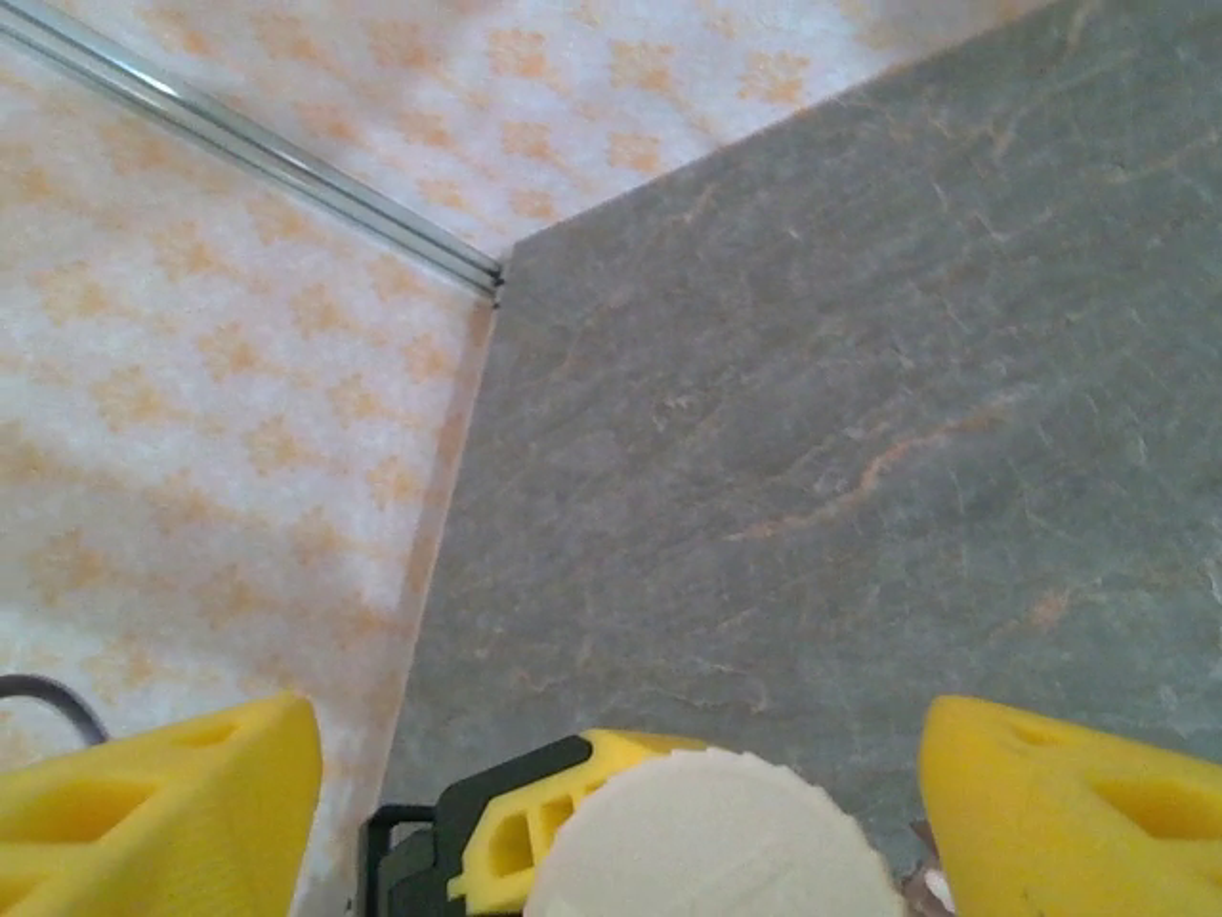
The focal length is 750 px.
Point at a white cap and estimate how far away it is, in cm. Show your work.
Location: (715, 831)
Edges: (558, 832), (862, 832)
Span in pixels = 862 - 558 = 304 px
Physical span ≈ 3.4 cm
Depth = focal length · physical span / span in pixels = 750 · 3.4 / 304 = 8.4 cm
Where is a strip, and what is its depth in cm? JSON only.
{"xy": [96, 52], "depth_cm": 61.3}
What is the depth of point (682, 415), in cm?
53.6
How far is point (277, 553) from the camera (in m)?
0.706
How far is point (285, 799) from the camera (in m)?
0.084
